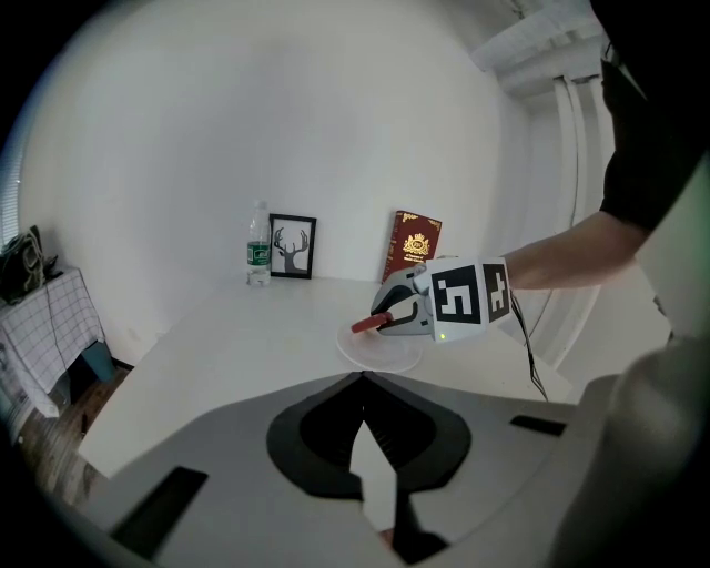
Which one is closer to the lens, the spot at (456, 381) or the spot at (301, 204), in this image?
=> The spot at (456, 381)
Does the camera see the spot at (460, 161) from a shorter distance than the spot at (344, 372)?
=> Nope
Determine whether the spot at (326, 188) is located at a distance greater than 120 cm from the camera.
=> Nope
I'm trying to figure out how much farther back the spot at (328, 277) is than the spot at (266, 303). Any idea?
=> 23.2 cm
